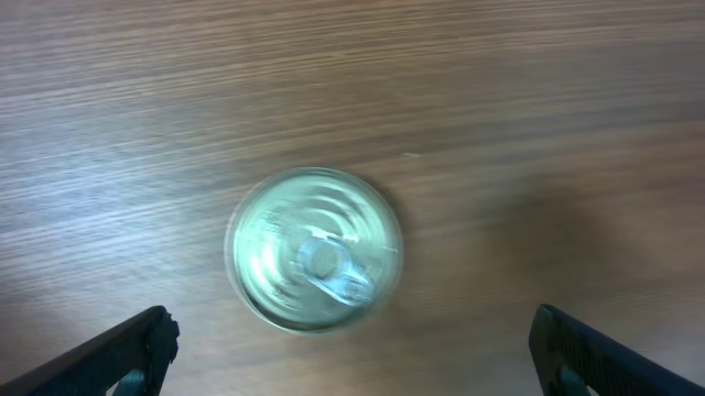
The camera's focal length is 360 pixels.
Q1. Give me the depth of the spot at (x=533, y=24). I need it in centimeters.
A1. Around 21.4 centimeters.

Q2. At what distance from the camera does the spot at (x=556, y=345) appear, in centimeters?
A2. I'd estimate 8.3 centimeters.

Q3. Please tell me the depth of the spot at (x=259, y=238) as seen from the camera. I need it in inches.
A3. 6.3 inches or so.

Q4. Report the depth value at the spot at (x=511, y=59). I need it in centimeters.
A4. Approximately 21.2 centimeters.

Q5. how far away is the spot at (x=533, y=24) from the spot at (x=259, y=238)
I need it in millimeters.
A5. Looks like 202 millimeters.

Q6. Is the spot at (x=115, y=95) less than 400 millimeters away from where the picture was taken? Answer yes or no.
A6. Yes

